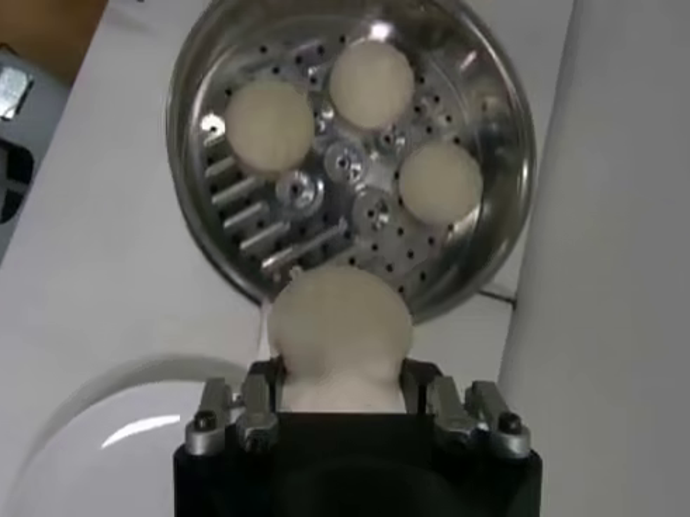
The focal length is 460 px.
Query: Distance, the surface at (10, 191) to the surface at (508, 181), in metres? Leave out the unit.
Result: 0.962
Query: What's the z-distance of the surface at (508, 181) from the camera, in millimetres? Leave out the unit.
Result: 414
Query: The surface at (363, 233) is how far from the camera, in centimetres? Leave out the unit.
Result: 42.2
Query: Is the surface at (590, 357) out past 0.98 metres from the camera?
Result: no
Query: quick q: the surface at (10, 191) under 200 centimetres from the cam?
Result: yes
